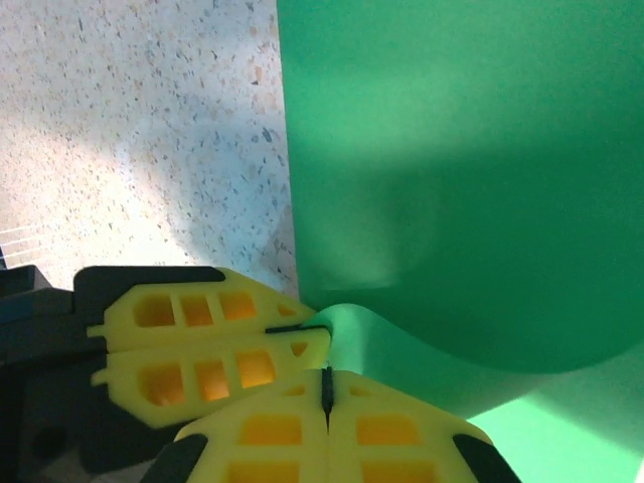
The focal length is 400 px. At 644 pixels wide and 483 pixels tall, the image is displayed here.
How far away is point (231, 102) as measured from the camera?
0.130 metres

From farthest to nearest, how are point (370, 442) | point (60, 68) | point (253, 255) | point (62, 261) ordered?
point (62, 261) > point (60, 68) > point (253, 255) > point (370, 442)

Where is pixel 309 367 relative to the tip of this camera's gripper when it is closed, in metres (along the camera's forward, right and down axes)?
(0.017, -0.005, 0.000)

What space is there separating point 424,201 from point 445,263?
0.051ft

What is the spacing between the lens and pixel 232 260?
0.511 feet

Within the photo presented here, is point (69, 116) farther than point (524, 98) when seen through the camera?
Yes

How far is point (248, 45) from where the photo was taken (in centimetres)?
11.8

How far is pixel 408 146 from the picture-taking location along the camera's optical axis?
9.3cm

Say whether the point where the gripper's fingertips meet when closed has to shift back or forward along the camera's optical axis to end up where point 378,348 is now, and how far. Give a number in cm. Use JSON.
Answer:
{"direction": "forward", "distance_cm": 2.1}

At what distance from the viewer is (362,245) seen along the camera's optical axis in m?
0.110

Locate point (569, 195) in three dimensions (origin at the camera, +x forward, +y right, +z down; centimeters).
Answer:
(7.4, 4.6, -0.9)

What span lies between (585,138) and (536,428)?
6.5cm

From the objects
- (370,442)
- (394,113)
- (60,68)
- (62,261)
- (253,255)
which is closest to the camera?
(370,442)

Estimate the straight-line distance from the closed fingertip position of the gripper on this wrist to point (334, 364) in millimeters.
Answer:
30

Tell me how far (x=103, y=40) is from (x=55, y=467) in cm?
17.7

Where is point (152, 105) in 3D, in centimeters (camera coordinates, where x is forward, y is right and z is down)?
(16.4, -7.2, -5.9)

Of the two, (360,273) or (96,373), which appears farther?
(360,273)

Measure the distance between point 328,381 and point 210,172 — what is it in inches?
3.84

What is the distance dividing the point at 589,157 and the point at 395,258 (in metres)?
0.048

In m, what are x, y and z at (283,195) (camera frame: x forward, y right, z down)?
(0.127, -0.013, -0.016)

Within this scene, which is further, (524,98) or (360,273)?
(360,273)

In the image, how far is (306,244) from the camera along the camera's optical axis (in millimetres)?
125

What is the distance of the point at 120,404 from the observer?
8.3 cm

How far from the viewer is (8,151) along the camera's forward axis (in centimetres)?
34.4

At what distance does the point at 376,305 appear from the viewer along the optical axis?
0.112m

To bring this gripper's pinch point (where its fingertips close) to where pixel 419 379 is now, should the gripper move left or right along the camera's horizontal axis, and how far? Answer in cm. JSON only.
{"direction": "right", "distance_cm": 2.5}
